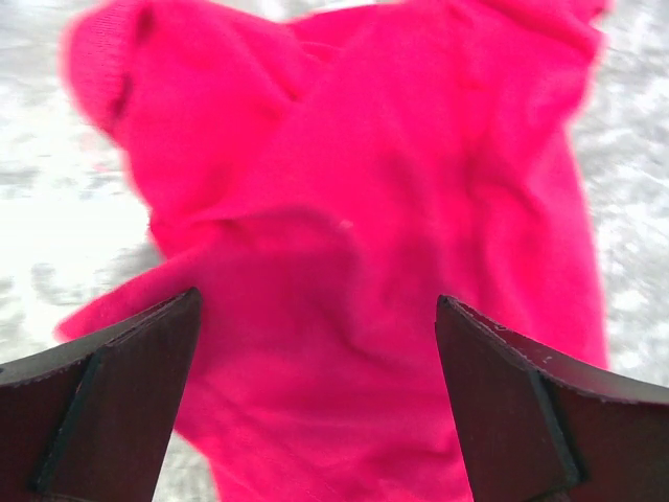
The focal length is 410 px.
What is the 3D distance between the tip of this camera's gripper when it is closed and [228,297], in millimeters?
35

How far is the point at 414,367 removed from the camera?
0.587 feet

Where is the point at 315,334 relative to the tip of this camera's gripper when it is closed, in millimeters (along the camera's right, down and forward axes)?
(-1, 16, 20)

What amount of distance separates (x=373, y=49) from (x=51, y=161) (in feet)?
0.422

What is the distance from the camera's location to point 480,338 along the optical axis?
10.5 cm

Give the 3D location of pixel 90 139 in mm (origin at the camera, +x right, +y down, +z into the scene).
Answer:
(-92, -43, 154)

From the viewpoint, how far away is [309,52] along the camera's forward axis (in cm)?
15.0

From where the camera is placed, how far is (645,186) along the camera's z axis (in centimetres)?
21.6

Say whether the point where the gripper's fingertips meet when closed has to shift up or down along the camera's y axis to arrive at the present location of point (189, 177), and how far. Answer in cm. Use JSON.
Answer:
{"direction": "up", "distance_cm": 4.4}

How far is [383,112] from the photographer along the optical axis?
16.0 centimetres

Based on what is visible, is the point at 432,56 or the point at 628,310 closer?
the point at 432,56

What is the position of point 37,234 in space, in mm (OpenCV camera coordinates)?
(-112, -7, 154)

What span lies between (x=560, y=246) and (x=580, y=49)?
7.8cm

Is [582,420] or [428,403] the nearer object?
[582,420]

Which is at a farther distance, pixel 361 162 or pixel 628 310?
pixel 628 310

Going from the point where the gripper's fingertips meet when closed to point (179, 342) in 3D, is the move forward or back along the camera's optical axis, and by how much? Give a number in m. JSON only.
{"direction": "back", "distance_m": 0.020}

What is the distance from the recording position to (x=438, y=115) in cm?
16.9

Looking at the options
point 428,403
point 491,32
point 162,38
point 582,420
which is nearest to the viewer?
point 582,420

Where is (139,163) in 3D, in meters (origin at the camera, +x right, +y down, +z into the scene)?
(-0.065, -0.030, 0.136)

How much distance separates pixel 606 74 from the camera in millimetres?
203

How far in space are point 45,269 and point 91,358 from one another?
9.3cm

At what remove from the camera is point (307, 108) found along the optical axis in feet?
0.483

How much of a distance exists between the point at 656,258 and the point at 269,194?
0.217m

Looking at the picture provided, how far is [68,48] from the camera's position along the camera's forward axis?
12.0 cm

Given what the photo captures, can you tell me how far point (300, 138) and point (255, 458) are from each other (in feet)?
0.432

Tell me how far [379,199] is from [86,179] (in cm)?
11.4

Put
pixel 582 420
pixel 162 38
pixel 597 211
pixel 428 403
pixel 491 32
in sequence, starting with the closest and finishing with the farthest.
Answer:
pixel 582 420 → pixel 162 38 → pixel 491 32 → pixel 428 403 → pixel 597 211
